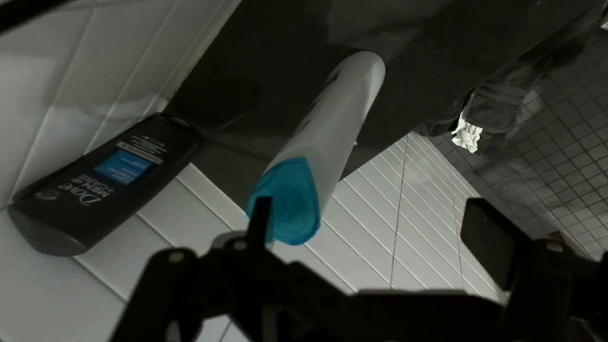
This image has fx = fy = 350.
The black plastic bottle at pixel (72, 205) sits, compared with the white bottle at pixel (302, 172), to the left in the photo.
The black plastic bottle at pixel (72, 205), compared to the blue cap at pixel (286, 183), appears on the left side in the image.
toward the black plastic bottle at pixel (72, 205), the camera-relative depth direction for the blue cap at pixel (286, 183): farther
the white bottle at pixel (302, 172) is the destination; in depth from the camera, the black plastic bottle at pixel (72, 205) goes closer
